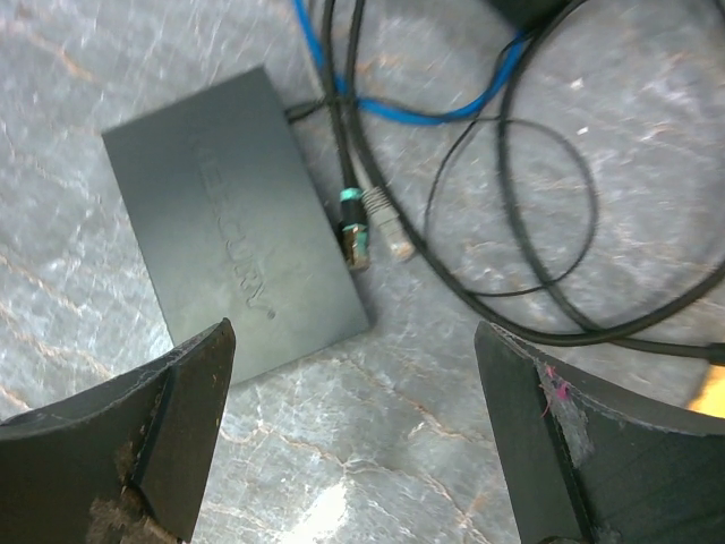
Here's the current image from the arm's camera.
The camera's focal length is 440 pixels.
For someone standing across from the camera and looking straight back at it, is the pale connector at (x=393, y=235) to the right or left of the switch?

left

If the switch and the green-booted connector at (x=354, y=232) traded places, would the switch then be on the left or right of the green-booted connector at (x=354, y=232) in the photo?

right

